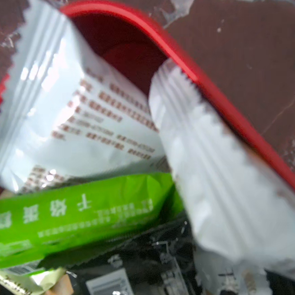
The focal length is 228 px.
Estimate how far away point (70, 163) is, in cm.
7.2
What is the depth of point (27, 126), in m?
0.061
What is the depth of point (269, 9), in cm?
9.7
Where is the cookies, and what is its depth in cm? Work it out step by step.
Pixel: (75, 215)
Endpoints: (26, 194), (40, 260)
Span in pixels = sqrt((40 - 26)**2 + (260 - 194)**2) = 67 px
Actual span ~ 2.3 cm
Depth = focal length * actual span / span in pixels = 228 * 2.3 / 67 = 7.8 cm
